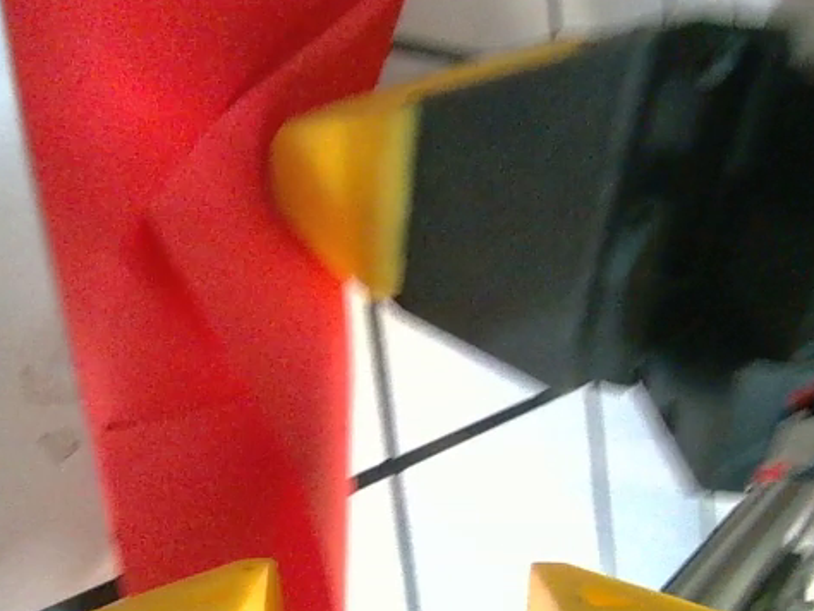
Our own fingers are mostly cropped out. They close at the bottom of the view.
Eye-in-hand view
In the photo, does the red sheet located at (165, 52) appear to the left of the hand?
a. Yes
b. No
a.

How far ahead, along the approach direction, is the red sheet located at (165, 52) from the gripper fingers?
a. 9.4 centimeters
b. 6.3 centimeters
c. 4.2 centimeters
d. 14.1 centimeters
b.

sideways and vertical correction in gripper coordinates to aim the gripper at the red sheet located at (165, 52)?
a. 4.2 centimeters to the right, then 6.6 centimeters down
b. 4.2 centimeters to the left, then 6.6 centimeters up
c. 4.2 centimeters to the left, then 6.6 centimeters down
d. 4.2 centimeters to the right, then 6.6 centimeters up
b.

